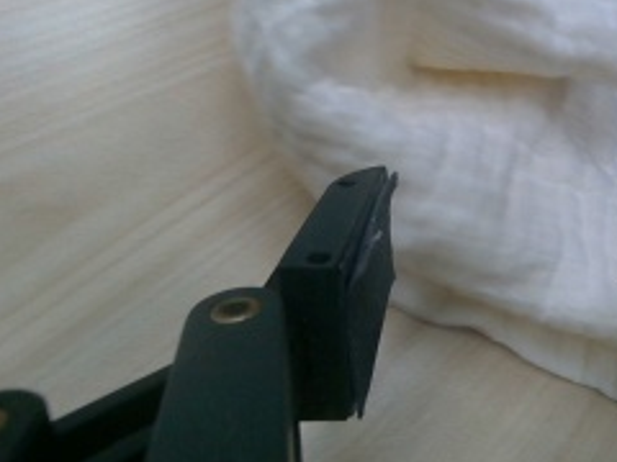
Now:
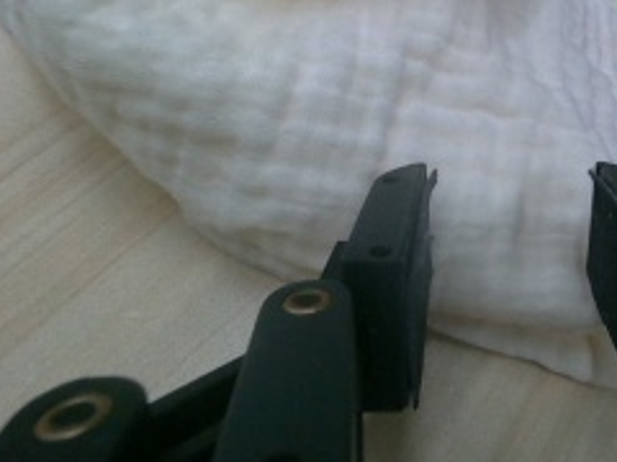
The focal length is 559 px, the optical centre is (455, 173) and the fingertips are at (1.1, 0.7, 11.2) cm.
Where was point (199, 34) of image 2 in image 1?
[385, 109]
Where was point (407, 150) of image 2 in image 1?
[519, 200]
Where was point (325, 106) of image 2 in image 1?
[468, 163]
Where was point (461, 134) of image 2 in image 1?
[555, 197]
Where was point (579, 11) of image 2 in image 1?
out of view
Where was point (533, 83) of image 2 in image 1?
[600, 171]
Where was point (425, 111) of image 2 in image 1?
[529, 179]
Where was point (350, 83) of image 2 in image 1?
[483, 151]
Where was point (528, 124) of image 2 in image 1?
[600, 197]
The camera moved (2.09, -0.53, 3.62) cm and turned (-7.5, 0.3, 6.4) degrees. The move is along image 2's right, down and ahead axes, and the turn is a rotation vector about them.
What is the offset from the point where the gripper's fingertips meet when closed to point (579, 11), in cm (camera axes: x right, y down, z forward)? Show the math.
In image 1: out of view, so can't triangulate
Depth by eye ≈ 15.4 cm
Right of the camera = (x - centre x) · depth / focal length = (579 - 455) · 15.4 / 559 = 3.4 cm
Down from the camera = (y - centre y) · depth / focal length = (11 - 173) · 15.4 / 559 = -4.5 cm
From the fingertips = (right, down, depth) - fingertips = (3.4, -4.5, 15.4) - (1.1, 0.7, 11.2) = (2.3, -5.2, 4.2) cm
Between the fingers? no
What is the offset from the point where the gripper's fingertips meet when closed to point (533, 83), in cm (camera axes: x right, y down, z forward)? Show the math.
In image 1: (600, 171)
Lens distortion: small
Without the rotation = (600, 171) rotated by (7.5, -0.3, -6.4) degrees = (593, 81)
Parallax in x = 593 - 533 = 60 px
Pixels from centre = 593 - 455 = 138 px
Depth = (focal length · move right - pixels from centre · move ahead) / parallax = (559 · 2.09 - 138 · 3.62) / 60 = (1168.31 - 499.56) / 60 = 668.75 / 60 = 11.1 cm
Right of the camera = (x - centre x) · depth / focal length = (533 - 455) · 11.1 / 559 = 1.5 cm
Down from the camera = (y - centre y) · depth / focal length = (83 - 173) · 11.1 / 559 = -1.8 cm
From the fingertips = (right, down, depth) - fingertips = (1.5, -1.8, 11.1) - (1.1, 0.7, 11.2) = (0.4, -2.5, -0.1) cm
Between the fingers? no
